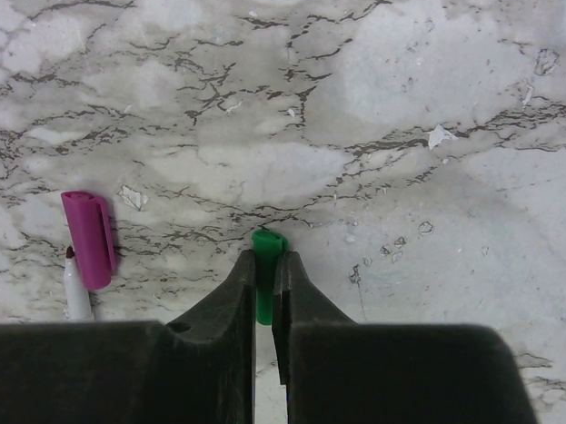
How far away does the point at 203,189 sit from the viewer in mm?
143

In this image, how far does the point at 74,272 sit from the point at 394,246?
13.5 centimetres

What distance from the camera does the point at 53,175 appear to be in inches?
5.62

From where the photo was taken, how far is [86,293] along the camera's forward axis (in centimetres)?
15.7

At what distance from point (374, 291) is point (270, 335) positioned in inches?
2.06

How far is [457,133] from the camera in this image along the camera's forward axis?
0.133 metres

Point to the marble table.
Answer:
(403,130)

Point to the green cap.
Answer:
(267,240)

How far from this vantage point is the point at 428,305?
0.160 meters

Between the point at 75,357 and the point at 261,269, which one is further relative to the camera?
the point at 261,269

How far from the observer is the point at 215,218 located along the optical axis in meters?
0.148

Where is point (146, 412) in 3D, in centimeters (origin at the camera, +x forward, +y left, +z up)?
(3.1, 1.2, -1.7)

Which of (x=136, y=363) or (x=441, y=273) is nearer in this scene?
(x=136, y=363)

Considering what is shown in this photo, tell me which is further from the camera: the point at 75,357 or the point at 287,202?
the point at 287,202

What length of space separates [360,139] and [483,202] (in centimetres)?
5.8

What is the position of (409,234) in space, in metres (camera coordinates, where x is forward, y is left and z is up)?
(0.148, -0.053, -0.009)

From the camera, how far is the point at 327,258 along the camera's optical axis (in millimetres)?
153

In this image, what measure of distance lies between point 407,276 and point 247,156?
8.6 cm

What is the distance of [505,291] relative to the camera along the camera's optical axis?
0.157 m
